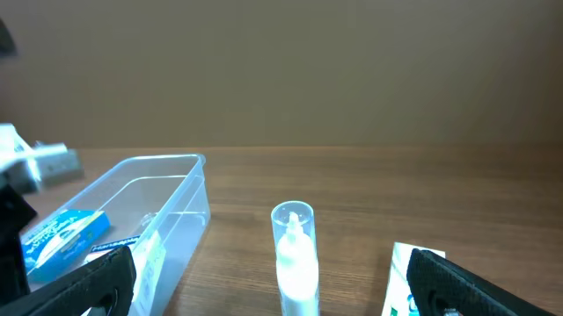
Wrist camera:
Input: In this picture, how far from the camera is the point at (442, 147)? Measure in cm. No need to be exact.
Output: 55 cm
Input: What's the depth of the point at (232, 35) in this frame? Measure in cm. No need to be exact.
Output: 55 cm
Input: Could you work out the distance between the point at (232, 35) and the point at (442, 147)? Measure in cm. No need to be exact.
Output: 46 cm
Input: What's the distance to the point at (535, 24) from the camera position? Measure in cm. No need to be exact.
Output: 44 cm
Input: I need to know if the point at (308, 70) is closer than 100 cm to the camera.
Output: yep
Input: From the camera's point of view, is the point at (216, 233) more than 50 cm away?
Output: nope
